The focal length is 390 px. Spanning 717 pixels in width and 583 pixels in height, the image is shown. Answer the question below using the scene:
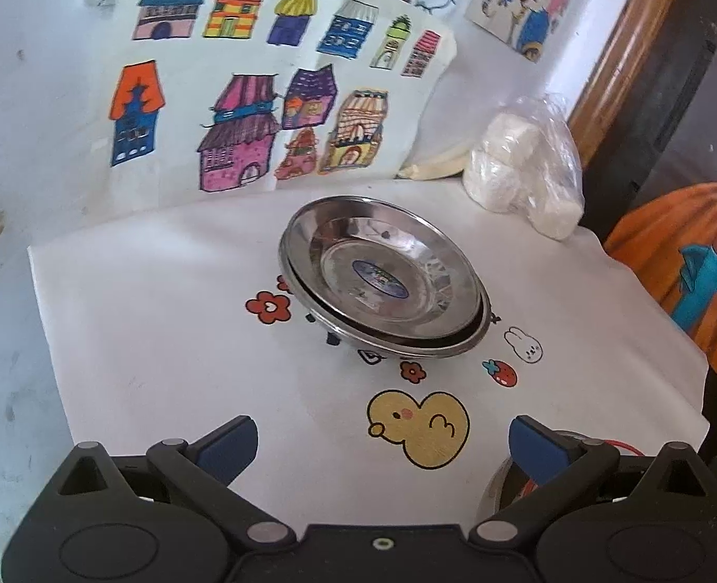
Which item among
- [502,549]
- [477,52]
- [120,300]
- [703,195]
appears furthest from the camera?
[703,195]

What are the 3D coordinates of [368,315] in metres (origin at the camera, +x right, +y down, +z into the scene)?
(0.007, 0.016, 0.269)

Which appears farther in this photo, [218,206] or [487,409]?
[218,206]

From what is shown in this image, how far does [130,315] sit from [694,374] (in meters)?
0.679

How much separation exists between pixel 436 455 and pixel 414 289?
14.4 cm

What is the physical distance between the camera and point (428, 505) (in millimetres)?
189

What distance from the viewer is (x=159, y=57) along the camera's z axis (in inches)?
8.59

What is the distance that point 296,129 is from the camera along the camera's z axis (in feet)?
1.165

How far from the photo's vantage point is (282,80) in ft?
1.006

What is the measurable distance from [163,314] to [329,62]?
26.4cm

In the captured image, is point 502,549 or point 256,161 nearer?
point 502,549

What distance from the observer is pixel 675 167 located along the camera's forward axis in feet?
2.077

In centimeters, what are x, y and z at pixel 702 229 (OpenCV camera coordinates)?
(76.7, -16.3, 62.1)

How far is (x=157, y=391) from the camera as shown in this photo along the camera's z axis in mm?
192

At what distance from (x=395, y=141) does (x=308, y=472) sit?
1.315ft

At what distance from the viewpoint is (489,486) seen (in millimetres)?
208

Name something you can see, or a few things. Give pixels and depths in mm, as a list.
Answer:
- white cartoon-printed cloth [170,341]: 219 mm

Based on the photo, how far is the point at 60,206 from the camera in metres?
0.232
